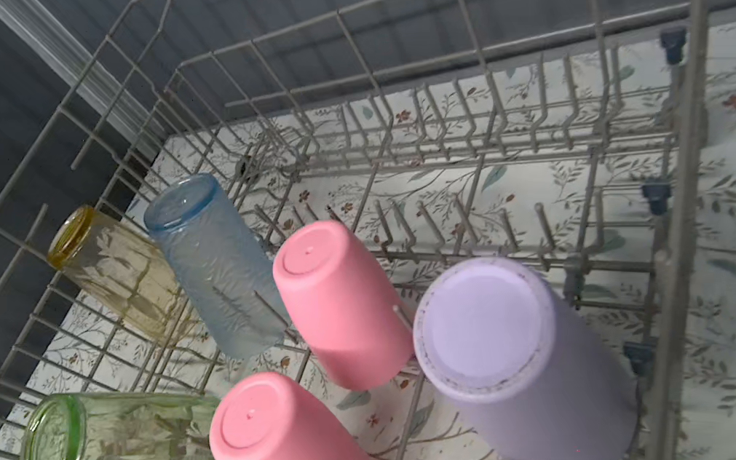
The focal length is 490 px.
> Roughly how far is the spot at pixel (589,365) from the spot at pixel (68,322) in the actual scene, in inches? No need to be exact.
In the real scene, the spot at pixel (589,365) and the spot at pixel (68,322) are separated by 29 inches, point to point.
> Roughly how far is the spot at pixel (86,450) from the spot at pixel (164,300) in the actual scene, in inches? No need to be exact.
In the real scene, the spot at pixel (86,450) and the spot at pixel (164,300) are separated by 9 inches, point to point.
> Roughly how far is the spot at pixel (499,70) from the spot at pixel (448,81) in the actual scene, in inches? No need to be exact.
In the real scene, the spot at pixel (499,70) and the spot at pixel (448,81) are separated by 2 inches, point to point.
